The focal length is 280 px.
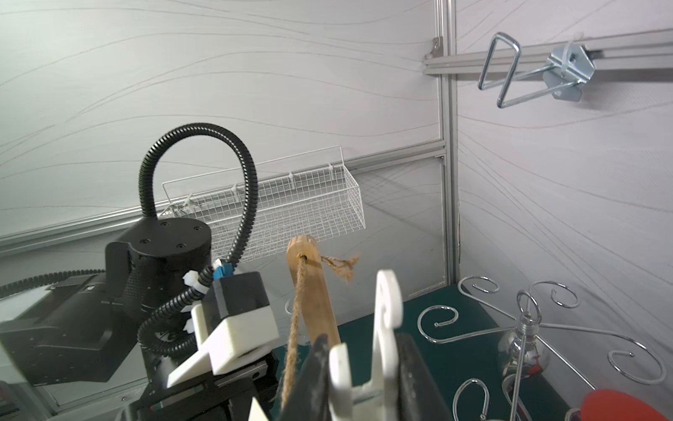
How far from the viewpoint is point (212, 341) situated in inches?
7.04

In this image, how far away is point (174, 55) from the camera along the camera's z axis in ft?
1.688

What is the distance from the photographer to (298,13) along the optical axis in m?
0.529

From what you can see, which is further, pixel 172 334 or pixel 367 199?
pixel 367 199

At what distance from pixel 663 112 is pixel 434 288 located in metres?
0.638

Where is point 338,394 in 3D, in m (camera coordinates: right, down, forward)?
(0.001, 0.043, 0.074)

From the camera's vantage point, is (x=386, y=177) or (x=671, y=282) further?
(x=386, y=177)

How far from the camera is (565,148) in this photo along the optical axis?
15.10 inches

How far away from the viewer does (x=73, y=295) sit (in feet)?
0.905

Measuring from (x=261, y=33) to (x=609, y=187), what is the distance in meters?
0.602

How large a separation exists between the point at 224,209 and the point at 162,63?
0.271 metres

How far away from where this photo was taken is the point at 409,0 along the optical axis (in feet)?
1.820

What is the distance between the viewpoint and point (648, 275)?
0.323 meters

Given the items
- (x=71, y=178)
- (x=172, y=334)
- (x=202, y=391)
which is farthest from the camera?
(x=71, y=178)

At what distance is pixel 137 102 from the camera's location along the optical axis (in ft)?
1.738

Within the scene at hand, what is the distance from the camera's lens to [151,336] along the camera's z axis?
9.07 inches

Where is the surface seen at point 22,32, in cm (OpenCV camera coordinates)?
(-48.0, -25.6, 46.4)

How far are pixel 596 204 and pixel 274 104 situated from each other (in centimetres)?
56.1

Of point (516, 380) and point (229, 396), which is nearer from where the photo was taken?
point (229, 396)

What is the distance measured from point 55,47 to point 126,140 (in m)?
0.155

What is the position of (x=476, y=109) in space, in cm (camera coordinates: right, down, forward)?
(28.8, -19.3, 54.7)

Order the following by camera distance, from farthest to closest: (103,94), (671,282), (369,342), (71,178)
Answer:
(369,342), (71,178), (103,94), (671,282)

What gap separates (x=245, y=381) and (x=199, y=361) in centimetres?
4.6
